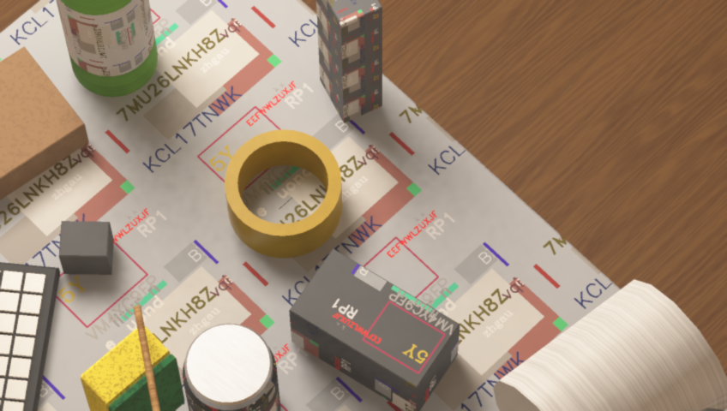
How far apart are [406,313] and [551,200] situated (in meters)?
1.168

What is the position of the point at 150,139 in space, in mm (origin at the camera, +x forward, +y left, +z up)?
(2239, 184, 57)

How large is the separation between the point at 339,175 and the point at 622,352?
535 mm

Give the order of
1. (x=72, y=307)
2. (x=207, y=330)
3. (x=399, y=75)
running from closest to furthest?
(x=207, y=330) → (x=72, y=307) → (x=399, y=75)

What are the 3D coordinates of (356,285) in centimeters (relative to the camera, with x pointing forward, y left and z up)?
(210.5, 0.6, -6.5)

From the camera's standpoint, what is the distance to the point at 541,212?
10.614 ft

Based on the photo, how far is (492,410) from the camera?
2137mm

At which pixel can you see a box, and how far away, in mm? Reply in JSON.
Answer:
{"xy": [351, 55], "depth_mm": 2134}

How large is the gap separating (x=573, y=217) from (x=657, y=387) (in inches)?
61.22

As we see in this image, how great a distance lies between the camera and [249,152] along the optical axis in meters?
2.180

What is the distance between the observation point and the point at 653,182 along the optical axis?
325.1cm

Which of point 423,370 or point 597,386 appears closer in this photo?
point 597,386

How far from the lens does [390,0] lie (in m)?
3.359

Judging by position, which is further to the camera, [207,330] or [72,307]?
[72,307]

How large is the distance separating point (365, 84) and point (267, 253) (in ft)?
0.545

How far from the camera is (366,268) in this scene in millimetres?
2112

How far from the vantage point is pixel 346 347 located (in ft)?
6.850

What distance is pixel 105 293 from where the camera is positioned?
218.1 centimetres
